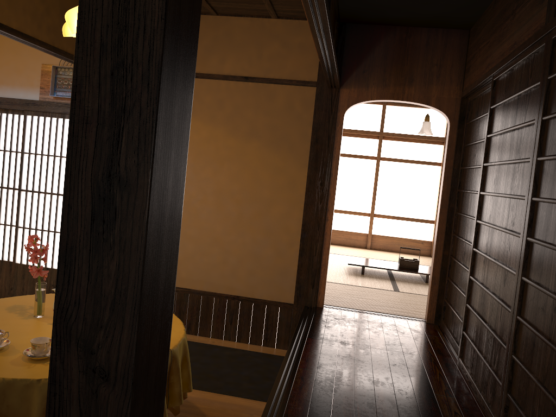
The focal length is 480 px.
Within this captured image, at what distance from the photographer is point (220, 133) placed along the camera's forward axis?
14.8 feet

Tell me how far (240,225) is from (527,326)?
2785 millimetres

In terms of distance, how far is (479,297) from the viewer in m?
3.05

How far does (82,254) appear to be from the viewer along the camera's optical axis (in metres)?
0.55

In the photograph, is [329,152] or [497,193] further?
[329,152]

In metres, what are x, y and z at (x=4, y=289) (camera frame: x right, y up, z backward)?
(-2.83, -0.99, -4.99)

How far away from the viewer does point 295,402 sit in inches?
100

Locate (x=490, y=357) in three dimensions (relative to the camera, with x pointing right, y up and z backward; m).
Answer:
(1.20, -0.92, -2.71)

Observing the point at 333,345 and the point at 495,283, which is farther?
the point at 333,345

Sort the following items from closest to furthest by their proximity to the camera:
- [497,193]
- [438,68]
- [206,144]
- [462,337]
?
[497,193], [462,337], [438,68], [206,144]

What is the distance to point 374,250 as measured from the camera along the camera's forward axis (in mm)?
8470

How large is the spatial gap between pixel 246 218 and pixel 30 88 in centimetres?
255

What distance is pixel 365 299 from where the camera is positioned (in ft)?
16.0

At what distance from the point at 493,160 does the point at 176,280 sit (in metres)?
3.01

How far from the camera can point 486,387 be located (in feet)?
8.90

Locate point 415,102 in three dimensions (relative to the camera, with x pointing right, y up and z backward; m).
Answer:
(1.21, 0.81, -4.24)

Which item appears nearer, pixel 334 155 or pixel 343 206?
pixel 334 155

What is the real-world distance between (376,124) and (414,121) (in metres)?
0.98

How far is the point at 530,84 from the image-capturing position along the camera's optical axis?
2549mm

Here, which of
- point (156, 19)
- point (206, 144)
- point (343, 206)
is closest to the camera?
point (156, 19)

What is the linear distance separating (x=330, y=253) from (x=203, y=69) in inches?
159

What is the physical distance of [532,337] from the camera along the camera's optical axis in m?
2.15

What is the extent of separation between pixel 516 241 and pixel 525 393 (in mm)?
741
